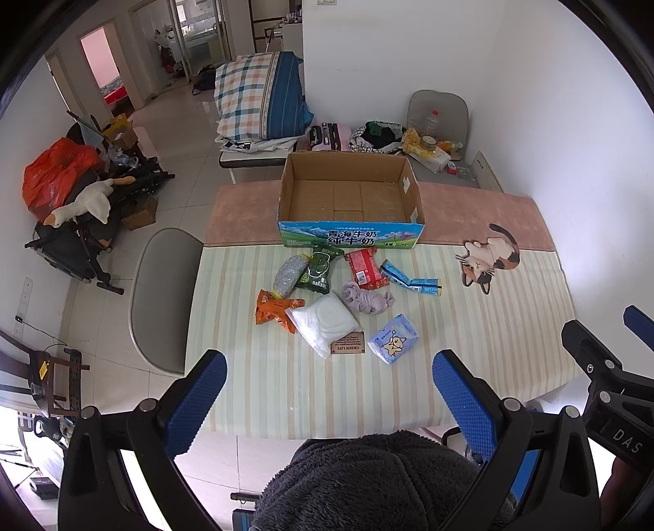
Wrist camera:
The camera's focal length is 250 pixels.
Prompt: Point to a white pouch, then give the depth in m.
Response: (323, 321), 0.496 meters

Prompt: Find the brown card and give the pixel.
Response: (348, 342)

